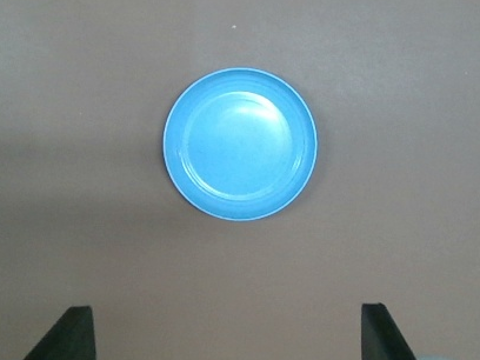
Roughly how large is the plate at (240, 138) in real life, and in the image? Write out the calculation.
True span: about 19.8 cm
Edges: (164, 144), (317, 144)
Span in the image = 317 - 164 = 153 px
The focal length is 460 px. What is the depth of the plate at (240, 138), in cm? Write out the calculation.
Depth = focal length * true span / span in the image = 460 * 19.8 / 153 = 59.5 cm
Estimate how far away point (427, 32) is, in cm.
60.1
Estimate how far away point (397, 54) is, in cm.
60.3
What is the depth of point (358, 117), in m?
0.61
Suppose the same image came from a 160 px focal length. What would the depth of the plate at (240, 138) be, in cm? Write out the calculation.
Depth = focal length * true span / span in the image = 160 * 19.8 / 153 = 20.7 cm
